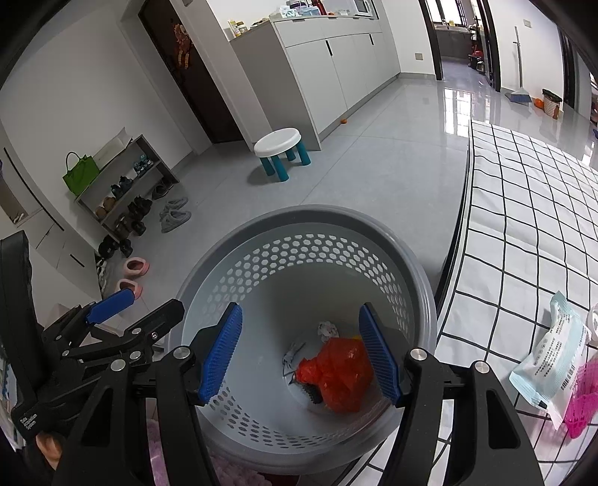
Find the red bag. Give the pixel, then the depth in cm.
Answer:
[336, 374], 29.7 cm

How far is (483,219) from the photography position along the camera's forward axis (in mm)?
189

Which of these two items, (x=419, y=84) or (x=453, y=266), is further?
(x=419, y=84)

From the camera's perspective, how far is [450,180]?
2.744 feet

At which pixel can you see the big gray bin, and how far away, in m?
[239,254], 0.283 m

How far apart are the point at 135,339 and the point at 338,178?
1.07 meters

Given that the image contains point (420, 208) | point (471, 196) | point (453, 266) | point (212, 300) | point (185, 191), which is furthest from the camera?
point (185, 191)

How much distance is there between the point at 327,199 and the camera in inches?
38.75

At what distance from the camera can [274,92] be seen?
1.06 meters

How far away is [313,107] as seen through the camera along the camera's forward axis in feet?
3.65

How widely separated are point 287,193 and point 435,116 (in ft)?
4.08

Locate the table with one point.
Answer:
(530, 232)

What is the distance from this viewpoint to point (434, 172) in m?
0.89

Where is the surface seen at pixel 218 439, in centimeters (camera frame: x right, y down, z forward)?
(-6.6, 14.9, 13.2)

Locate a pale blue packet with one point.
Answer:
(552, 351)

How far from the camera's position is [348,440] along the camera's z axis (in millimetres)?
110

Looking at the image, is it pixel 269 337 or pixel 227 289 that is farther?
pixel 269 337

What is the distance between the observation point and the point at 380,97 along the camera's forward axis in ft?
5.35

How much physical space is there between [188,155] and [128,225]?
976 millimetres

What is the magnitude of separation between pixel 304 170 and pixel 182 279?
83.5 centimetres

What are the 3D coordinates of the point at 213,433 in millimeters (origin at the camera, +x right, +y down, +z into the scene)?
(-72, 149, 138)
